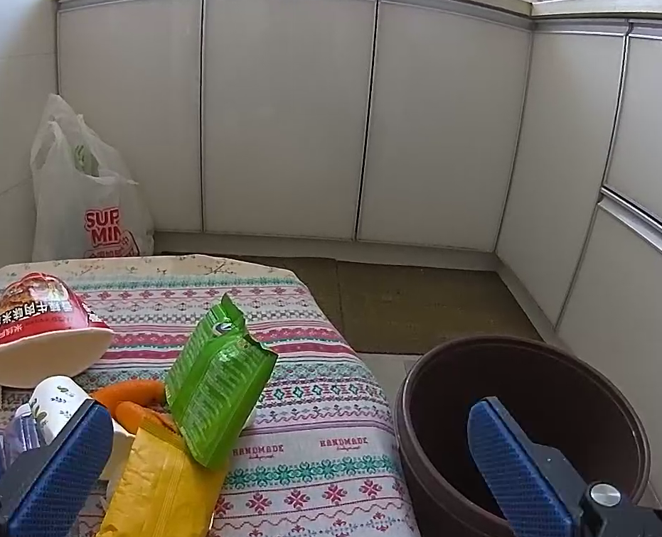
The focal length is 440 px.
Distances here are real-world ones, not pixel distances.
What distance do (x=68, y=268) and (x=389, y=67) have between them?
82.5 centimetres

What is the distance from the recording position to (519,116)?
103.4 cm

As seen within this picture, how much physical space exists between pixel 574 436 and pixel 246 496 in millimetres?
378

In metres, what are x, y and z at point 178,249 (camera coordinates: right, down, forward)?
(-0.423, -0.055, 1.175)

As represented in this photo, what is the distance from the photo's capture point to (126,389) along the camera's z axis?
1.143 ft

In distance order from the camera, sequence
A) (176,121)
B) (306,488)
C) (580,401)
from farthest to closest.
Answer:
(176,121) → (580,401) → (306,488)

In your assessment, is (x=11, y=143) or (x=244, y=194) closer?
(x=11, y=143)

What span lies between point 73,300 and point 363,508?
34.0 centimetres

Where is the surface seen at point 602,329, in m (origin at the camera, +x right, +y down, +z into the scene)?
(0.509, 0.107, 0.700)

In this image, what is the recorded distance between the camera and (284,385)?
1.363 feet

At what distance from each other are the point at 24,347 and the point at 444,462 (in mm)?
506

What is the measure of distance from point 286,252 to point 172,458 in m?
0.942

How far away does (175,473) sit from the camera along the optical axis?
0.271m

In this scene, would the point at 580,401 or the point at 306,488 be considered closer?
the point at 306,488

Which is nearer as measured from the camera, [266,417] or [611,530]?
[611,530]

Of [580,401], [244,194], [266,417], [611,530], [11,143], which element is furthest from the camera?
[244,194]

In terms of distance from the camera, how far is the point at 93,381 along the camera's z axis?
1.257 ft

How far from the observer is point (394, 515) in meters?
0.294

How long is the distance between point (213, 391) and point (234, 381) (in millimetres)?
20

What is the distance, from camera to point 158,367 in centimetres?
41.3

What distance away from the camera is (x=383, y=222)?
1169 millimetres

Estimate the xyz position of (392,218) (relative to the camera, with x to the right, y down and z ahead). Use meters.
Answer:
(0.164, -0.134, 1.162)

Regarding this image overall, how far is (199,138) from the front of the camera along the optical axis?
3.383ft
